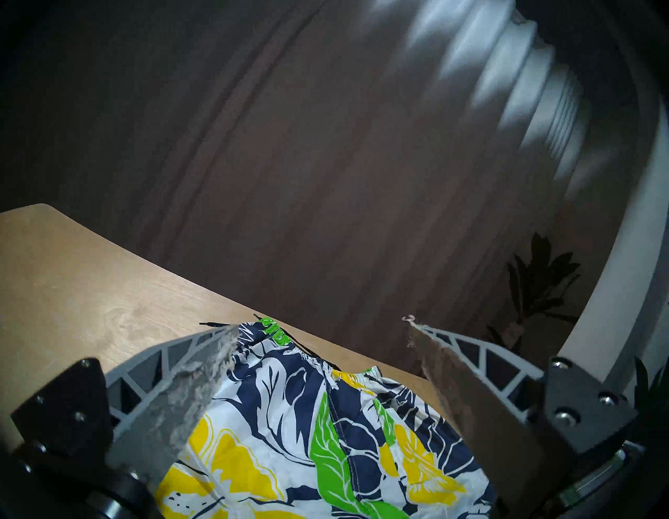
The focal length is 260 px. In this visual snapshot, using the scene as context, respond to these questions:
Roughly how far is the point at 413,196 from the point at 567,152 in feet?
4.227

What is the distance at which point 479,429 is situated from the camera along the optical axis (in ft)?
0.212

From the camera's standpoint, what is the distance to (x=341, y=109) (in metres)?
1.045

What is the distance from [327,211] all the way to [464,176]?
2.439 ft

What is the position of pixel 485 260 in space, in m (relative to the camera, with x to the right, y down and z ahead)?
(0.886, 0.011, 1.400)

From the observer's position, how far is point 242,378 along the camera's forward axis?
0.271m

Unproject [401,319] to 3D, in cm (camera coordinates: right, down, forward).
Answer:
(38.2, 33.2, 136.0)

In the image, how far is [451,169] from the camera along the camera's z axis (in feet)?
4.035

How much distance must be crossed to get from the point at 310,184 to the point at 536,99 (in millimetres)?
1509

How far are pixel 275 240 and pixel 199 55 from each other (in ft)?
2.613

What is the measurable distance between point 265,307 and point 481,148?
53.73 inches

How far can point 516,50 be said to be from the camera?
1175mm

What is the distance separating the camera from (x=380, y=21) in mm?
982

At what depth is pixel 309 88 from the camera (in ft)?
3.240

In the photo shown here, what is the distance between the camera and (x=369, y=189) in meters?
1.159

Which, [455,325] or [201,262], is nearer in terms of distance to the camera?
[201,262]

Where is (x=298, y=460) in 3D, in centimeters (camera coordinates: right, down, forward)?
(-3.2, 20.3, 23.1)

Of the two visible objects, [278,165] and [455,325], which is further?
[455,325]

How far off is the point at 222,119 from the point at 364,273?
912mm

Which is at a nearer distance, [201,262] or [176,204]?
[176,204]

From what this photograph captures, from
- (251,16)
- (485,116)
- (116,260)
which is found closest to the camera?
(116,260)

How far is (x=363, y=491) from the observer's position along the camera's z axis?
22.9cm

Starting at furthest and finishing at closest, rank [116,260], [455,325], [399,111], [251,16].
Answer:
[455,325], [399,111], [251,16], [116,260]
